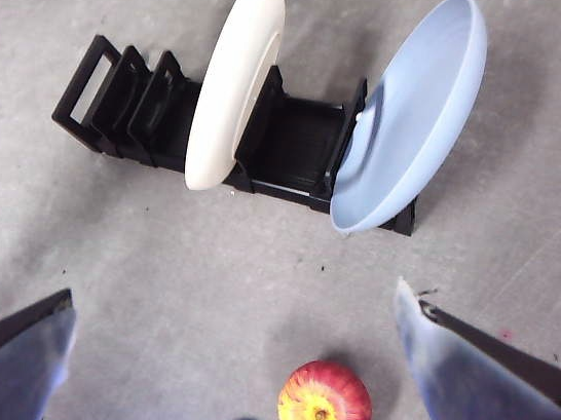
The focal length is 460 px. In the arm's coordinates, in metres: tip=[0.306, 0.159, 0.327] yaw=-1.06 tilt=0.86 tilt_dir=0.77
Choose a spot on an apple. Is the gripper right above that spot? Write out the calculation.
Apple: pixel (324, 408)
Going straight down, the gripper lands at: (333, 387)
Error right in the picture ~ -0.009 m
Error up in the picture ~ -0.013 m
Picture right, in the arm's axes = (cos(yaw), sin(yaw)) = (cos(-1.06), sin(-1.06)) = (0.489, -0.872)
Picture up, in the arm's axes = (-sin(yaw), cos(yaw)) = (0.872, 0.489)
Move = error right * picture right + error up * picture up = -0.009 * (0.489, -0.872) + (-0.013) * (0.872, 0.489) = (-0.016, 0.001) m
Goal = tip + move = (0.306, 0.159) + (-0.016, 0.001) = (0.290, 0.160) m
Length of the move = sqrt((-0.016)**2 + 0.001**2) = 0.016 m
Lined up (within 0.02 m)? 0.016 < 0.02, so yes
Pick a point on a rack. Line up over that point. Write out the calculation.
Rack: pixel (289, 148)
Going straight down, the gripper lands at: (333, 387)
Error right in the picture ~ -0.031 m
Error up in the picture ~ 0.244 m
Picture right, in the arm's axes = (cos(yaw), sin(yaw)) = (cos(-1.06), sin(-1.06)) = (0.489, -0.872)
Picture up, in the arm's axes = (-sin(yaw), cos(yaw)) = (0.872, 0.489)
Move = error right * picture right + error up * picture up = -0.031 * (0.489, -0.872) + 0.244 * (0.872, 0.489) = (0.198, 0.146) m
Goal = tip + move = (0.306, 0.159) + (0.198, 0.146) = (0.504, 0.305) m
Length of the move = sqrt(0.198**2 + 0.146**2) = 0.246 m
Lined up already (within 0.02 m)? 0.246 >= 0.02, so no
